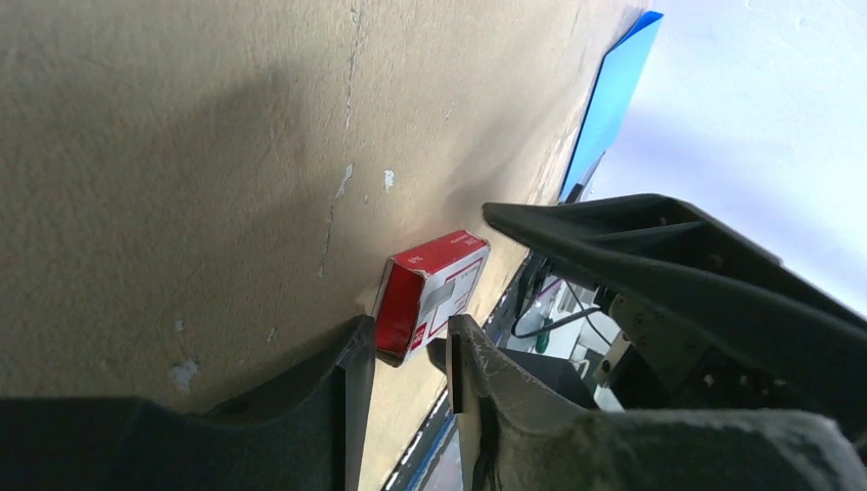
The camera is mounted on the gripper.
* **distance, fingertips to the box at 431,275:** 1.7 centimetres
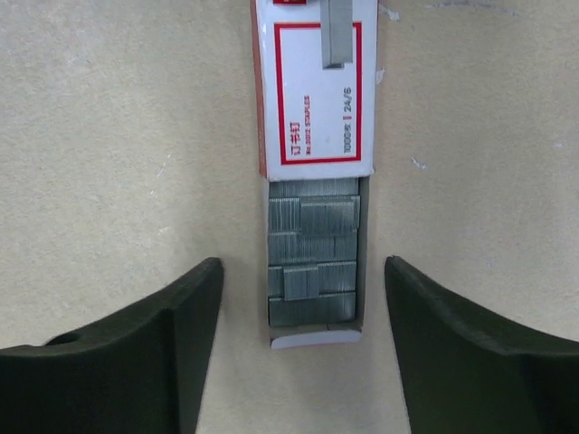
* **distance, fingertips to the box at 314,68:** 6.9 centimetres
